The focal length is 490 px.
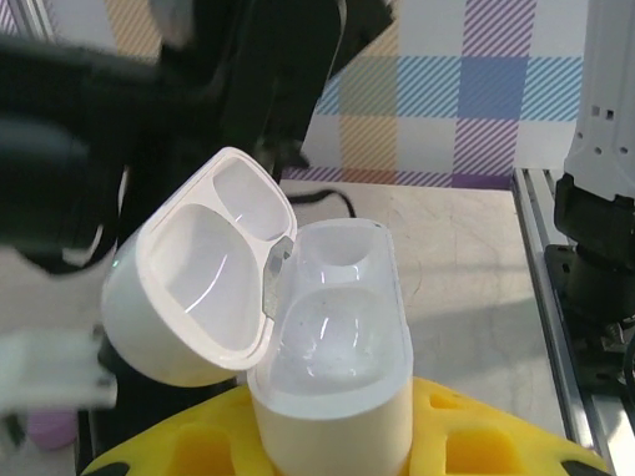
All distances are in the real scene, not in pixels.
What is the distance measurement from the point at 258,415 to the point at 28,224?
0.417ft

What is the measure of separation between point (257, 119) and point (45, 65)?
6.3 centimetres

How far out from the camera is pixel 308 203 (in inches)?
26.26

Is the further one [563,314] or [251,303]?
[563,314]

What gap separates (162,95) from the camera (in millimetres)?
156

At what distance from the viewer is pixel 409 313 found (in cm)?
47.1

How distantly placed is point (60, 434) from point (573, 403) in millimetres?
385

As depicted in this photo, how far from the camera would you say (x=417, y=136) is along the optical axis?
731mm

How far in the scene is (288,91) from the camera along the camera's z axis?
0.520ft

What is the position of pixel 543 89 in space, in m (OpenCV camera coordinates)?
(0.311, -0.205, 0.653)

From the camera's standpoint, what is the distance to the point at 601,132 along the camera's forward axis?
1.124 ft

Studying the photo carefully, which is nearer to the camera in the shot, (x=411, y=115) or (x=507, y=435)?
(x=507, y=435)

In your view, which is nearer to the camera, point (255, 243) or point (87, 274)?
point (255, 243)

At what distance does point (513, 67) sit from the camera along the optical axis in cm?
64.8

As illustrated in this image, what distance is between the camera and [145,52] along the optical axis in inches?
30.13

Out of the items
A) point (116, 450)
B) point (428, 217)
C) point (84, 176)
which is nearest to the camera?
point (116, 450)

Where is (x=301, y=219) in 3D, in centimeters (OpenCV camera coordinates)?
(-2.0, -2.4, 63.4)

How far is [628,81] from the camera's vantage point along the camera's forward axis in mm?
307

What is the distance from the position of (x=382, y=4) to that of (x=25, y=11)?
77.5 centimetres

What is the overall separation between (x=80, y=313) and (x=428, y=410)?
504 mm

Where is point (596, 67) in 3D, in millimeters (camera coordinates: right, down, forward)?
(192, -117, 323)

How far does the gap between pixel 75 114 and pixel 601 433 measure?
38.9 centimetres

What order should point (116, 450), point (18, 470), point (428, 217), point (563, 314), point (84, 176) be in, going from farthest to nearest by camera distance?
point (428, 217) → point (563, 314) → point (18, 470) → point (84, 176) → point (116, 450)
